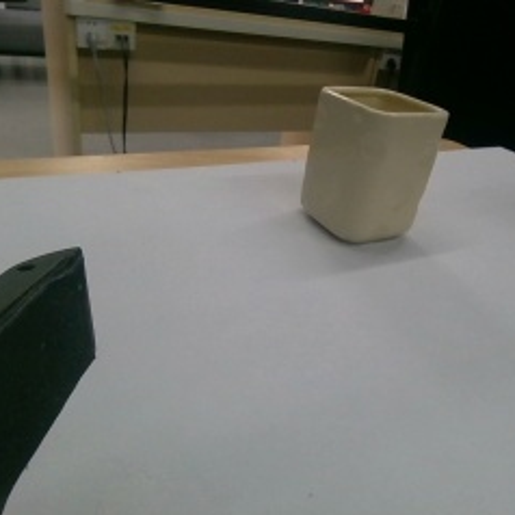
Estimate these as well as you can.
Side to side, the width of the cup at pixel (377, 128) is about 3.8 in.
